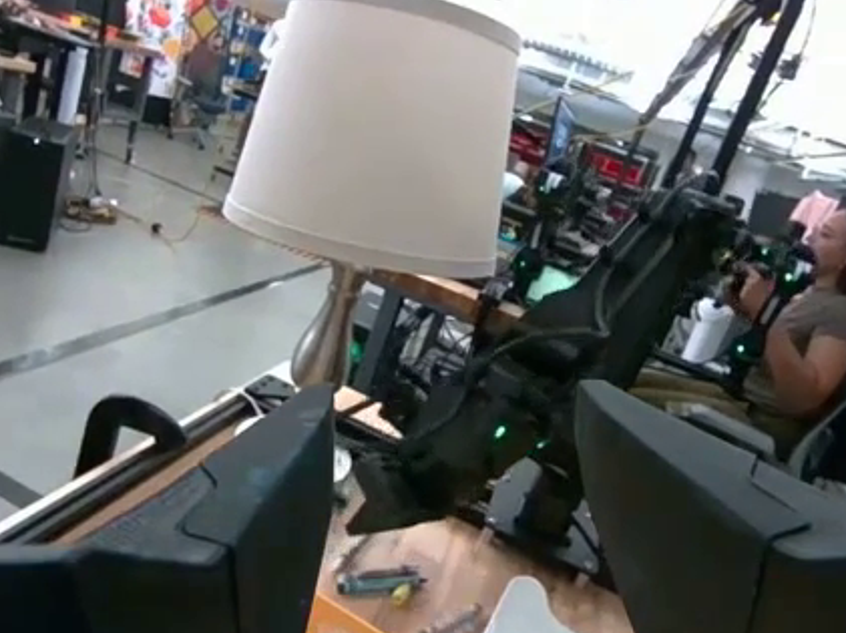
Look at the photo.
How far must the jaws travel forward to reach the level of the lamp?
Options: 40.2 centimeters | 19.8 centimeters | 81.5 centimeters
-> 40.2 centimeters
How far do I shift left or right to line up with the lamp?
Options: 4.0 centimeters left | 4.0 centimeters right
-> 4.0 centimeters left
